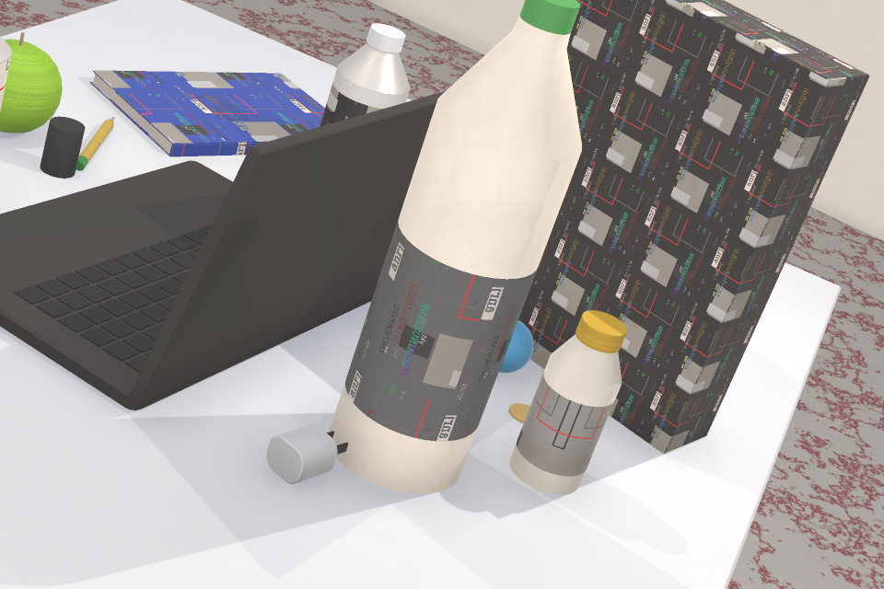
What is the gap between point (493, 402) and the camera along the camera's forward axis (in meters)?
1.111

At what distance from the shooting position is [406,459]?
3.174 feet

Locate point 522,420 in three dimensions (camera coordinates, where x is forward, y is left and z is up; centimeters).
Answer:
(109.8, -5.6, -8.7)

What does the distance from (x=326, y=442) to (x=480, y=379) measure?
100 millimetres

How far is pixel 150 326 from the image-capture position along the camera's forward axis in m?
1.036

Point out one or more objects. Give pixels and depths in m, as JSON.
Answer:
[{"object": "book", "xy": [210, 109], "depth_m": 1.389}, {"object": "bottle", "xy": [462, 258], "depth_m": 0.907}]

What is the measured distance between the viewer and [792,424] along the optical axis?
323.3 cm

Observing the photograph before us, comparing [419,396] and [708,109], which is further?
[708,109]

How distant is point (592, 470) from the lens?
1071mm

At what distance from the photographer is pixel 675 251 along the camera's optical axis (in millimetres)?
1088

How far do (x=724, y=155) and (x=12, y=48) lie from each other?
0.551m

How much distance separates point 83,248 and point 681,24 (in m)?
0.435

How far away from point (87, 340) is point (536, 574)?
1.031 feet

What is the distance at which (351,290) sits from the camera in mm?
1133

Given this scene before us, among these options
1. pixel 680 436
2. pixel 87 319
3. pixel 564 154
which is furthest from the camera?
pixel 680 436

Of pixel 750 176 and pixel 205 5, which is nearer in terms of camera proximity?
pixel 750 176

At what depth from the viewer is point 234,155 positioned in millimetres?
1347

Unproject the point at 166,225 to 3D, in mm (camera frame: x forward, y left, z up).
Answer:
(1168, 202, 50)
